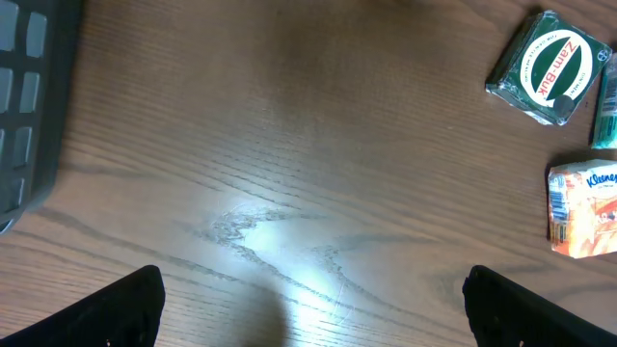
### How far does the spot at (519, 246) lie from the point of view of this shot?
It's 0.279 metres away.

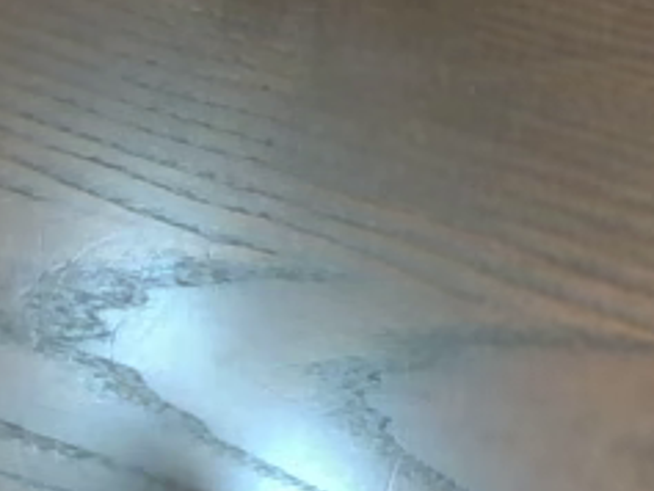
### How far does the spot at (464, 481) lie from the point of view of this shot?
It's 0.294 metres away.

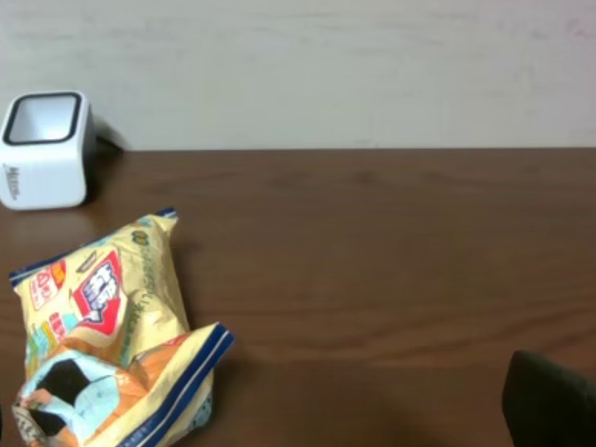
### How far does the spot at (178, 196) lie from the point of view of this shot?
It's 0.490 metres away.

